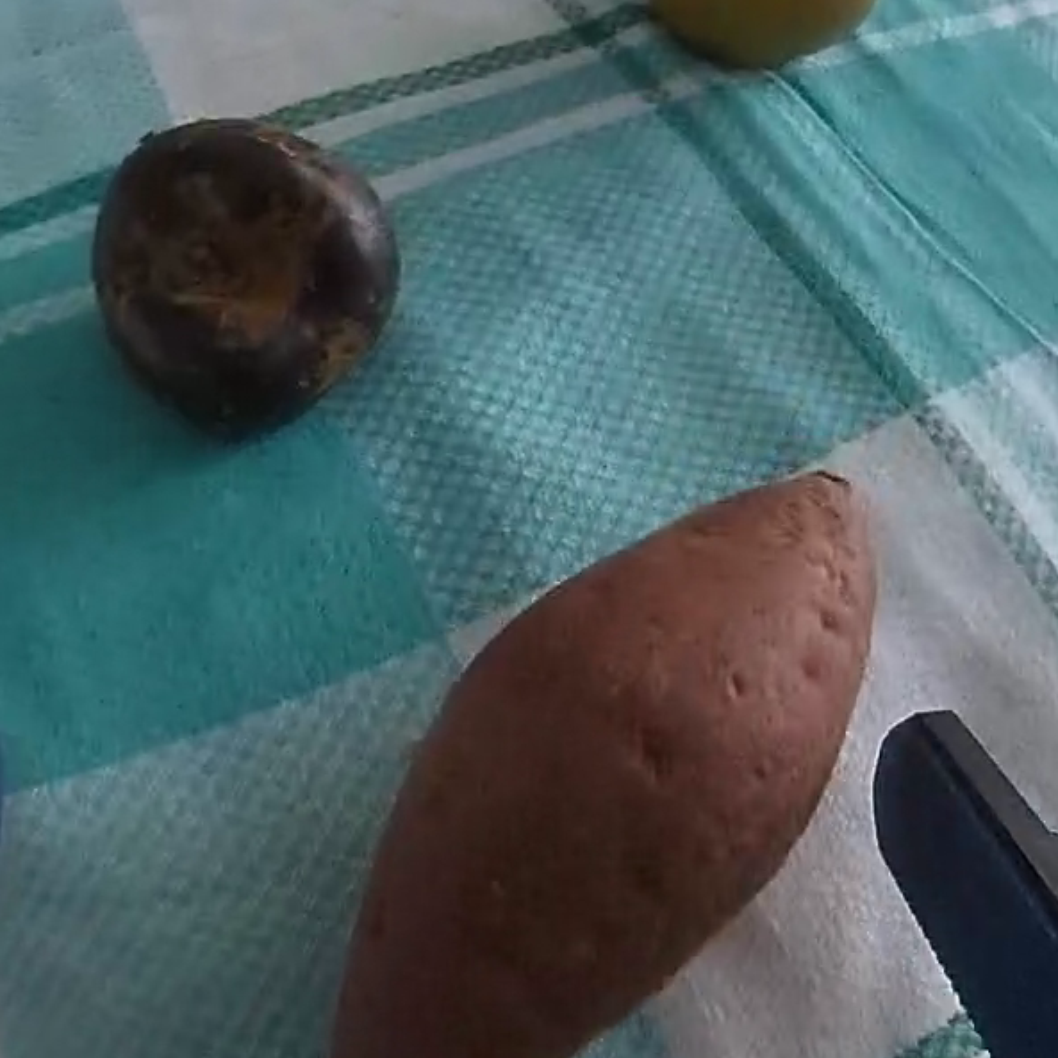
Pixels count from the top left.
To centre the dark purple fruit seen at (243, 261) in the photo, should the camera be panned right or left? left
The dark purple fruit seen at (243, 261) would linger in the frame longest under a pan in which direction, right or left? left
